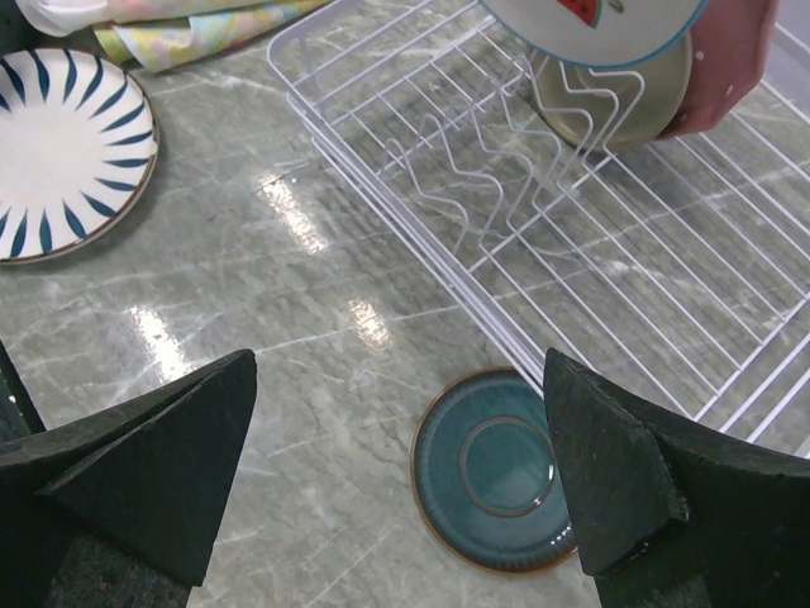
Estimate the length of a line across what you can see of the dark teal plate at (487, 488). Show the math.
True size ≈ 13.4 cm
Edges: (464, 379), (507, 573)
Size in pixels = sqrt((507 - 464)^2 + (573 - 379)^2) = 199 px
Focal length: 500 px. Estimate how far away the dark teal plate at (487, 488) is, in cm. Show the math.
Distance from the camera = focal length * true size / size in pixels = 500 * 13.4 / 199 = 33.7 cm
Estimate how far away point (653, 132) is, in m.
0.383
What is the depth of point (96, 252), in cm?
39.8
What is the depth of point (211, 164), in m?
0.428
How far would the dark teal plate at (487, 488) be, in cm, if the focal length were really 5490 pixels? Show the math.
Distance from the camera = focal length * true size / size in pixels = 5490 * 13.4 / 199 = 369.7 cm
